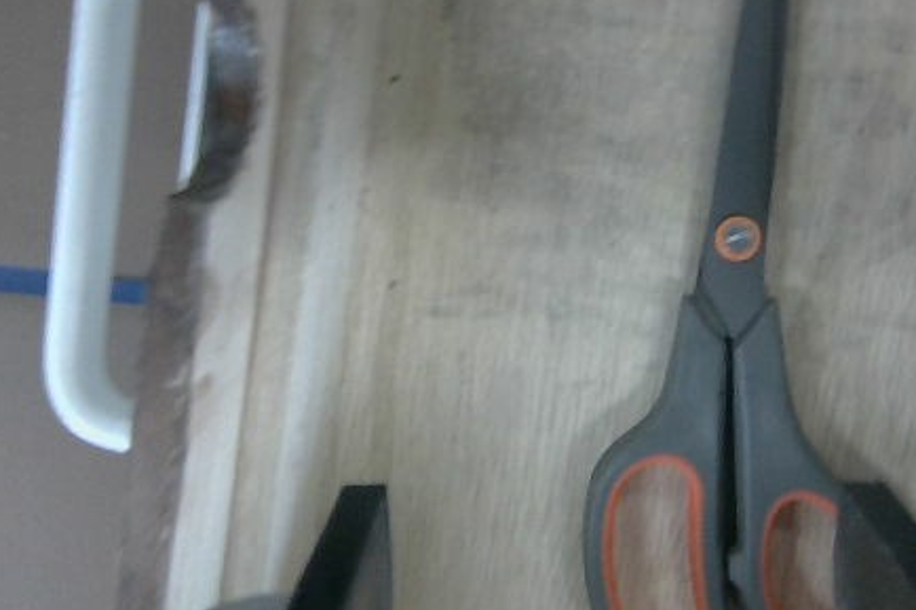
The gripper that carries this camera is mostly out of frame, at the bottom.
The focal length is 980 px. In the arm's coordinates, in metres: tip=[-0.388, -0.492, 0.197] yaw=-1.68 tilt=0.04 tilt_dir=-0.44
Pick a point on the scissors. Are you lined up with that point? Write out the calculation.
Scissors: pixel (699, 486)
Spot straight below the gripper: (581, 464)
Offset right in the picture: about 0.026 m
Offset up in the picture: about -0.001 m
Picture right, in the arm's axes = (cos(yaw), sin(yaw)) = (cos(-1.68), sin(-1.68)) = (-0.109, -0.994)
Picture up, in the arm's axes = (-sin(yaw), cos(yaw)) = (0.994, -0.109)
Move = offset right * picture right + offset up * picture up = 0.026 * (-0.109, -0.994) + (-0.001) * (0.994, -0.109) = (-0.004, -0.026) m
New position = tip + move = (-0.388, -0.492) + (-0.004, -0.026) = (-0.392, -0.518) m
Length of the move = sqrt((-0.004)^2 + (-0.026)^2) = 0.026 m
Lined up (within 0.02 m)? 0.026 >= 0.02, so no
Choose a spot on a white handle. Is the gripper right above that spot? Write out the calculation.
White handle: pixel (93, 410)
Spot straight below the gripper: (581, 464)
Offset right in the picture: about -0.107 m
Offset up in the picture: about 0.019 m
Picture right, in the arm's axes = (cos(yaw), sin(yaw)) = (cos(-1.68), sin(-1.68)) = (-0.109, -0.994)
Picture up, in the arm's axes = (-sin(yaw), cos(yaw)) = (0.994, -0.109)
Move = offset right * picture right + offset up * picture up = -0.107 * (-0.109, -0.994) + 0.019 * (0.994, -0.109) = (0.031, 0.104) m
New position = tip + move = (-0.388, -0.492) + (0.031, 0.104) = (-0.357, -0.388) m
Length of the move = sqrt(0.031^2 + 0.104^2) = 0.109 m
Lined up (within 0.02 m)? 0.109 >= 0.02, so no
